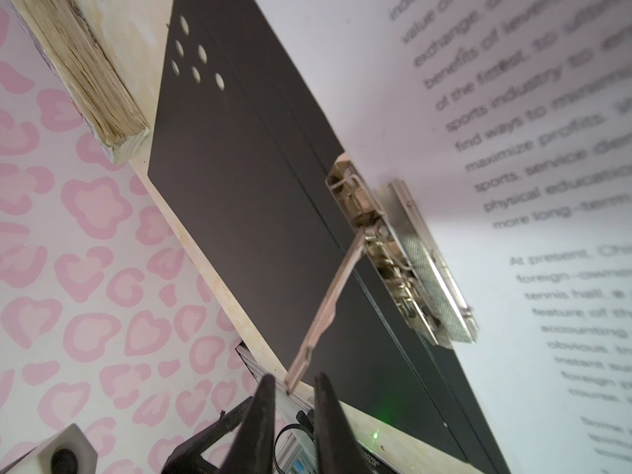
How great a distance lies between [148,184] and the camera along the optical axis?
0.321m

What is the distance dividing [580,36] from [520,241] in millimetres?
47

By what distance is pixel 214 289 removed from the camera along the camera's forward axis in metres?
0.399

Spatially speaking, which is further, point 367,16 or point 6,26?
point 6,26

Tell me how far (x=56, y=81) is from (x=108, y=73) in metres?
0.246

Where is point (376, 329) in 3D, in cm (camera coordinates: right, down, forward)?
(3.6, 5.3, 16.6)

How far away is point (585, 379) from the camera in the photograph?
0.095 metres

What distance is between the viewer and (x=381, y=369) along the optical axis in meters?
0.188

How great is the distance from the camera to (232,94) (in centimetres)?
13.5

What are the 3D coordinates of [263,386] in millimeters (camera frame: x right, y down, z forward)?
(-17, 45, 84)

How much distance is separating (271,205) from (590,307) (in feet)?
0.460

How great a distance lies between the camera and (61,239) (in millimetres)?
350

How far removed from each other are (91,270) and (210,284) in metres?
0.181

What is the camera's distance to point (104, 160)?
38.1 centimetres

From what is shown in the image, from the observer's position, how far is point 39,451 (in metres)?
0.128

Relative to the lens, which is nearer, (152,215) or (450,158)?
(450,158)

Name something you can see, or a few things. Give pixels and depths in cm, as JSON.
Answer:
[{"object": "metal clip", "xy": [399, 254], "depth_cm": 11.3}]

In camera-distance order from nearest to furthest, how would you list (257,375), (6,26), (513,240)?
(513,240) → (6,26) → (257,375)
